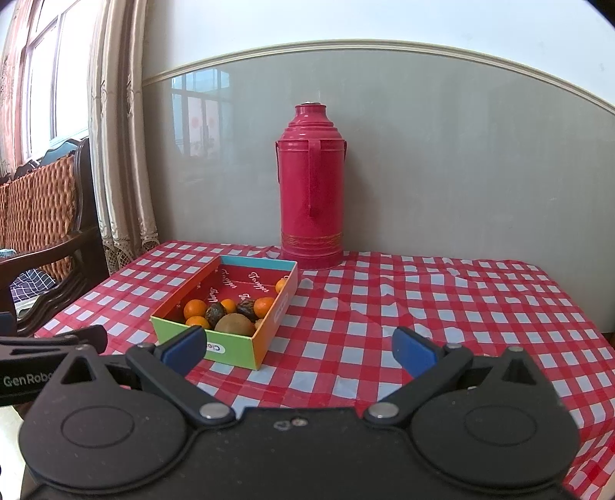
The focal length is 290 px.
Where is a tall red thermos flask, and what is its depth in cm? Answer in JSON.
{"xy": [310, 150], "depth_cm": 50.2}
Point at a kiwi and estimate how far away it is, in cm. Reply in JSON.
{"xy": [235, 323], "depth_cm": 39.3}
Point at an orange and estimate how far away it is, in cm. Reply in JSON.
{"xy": [195, 308], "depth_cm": 43.3}
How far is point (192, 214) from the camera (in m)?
0.841
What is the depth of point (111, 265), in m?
0.798
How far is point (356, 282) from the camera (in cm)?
57.9
